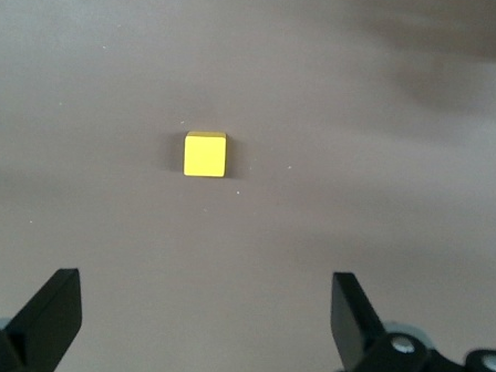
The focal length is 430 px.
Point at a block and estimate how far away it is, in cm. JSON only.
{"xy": [206, 154], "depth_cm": 52.6}
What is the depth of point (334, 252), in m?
0.592
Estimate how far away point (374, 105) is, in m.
0.570
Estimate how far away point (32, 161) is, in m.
0.578
